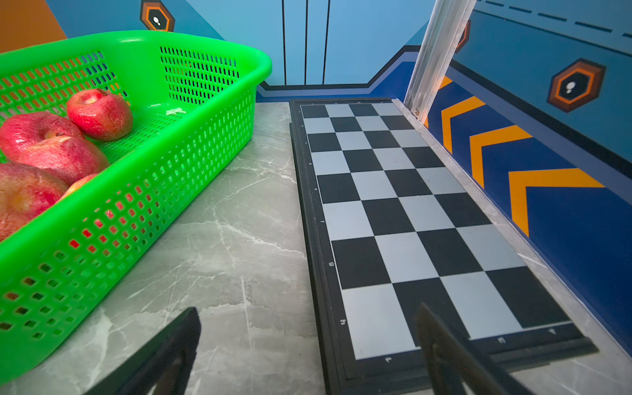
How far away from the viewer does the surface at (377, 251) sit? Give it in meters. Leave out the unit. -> 0.169
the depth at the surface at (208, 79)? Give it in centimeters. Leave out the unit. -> 32.4
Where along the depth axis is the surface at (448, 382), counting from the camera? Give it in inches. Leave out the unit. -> 3.1
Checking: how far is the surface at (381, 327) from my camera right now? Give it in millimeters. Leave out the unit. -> 135
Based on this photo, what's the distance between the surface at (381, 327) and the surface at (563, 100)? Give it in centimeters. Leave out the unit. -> 29.9
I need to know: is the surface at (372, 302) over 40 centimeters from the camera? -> No
